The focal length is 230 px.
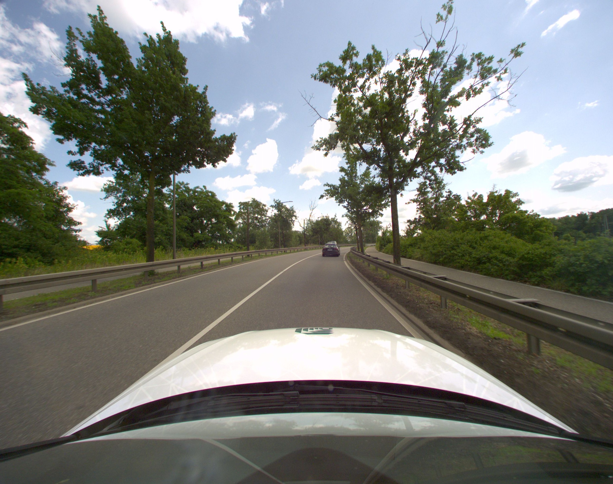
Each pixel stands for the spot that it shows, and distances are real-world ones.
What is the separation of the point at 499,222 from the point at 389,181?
716cm

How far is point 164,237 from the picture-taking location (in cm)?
2660

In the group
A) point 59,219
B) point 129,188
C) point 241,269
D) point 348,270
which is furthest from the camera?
point 129,188

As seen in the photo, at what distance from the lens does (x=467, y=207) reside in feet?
44.2

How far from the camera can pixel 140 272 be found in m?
8.07

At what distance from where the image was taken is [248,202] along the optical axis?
60338 millimetres

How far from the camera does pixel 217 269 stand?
12678 mm

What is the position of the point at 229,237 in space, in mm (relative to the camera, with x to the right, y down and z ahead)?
(-13911, -465, 39070)

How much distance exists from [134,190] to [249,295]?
88.8ft

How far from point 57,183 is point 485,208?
34464 mm

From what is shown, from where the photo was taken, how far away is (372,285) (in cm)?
775

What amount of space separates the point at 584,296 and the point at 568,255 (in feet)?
4.06

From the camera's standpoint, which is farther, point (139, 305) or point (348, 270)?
point (348, 270)

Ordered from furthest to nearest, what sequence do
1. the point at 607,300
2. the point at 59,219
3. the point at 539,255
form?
the point at 59,219 → the point at 539,255 → the point at 607,300

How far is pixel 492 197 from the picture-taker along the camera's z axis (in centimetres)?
1288

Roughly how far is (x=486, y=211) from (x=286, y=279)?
12620 millimetres

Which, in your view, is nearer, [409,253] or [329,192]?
[409,253]

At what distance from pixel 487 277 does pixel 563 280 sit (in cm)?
205

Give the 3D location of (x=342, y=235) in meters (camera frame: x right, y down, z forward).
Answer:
(10.89, -1.77, 78.45)

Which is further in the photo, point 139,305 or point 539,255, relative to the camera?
point 539,255

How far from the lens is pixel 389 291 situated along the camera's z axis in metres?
6.45

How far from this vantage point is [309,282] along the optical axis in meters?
8.46

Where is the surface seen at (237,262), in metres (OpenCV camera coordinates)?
(-5.34, 1.55, 16.67)
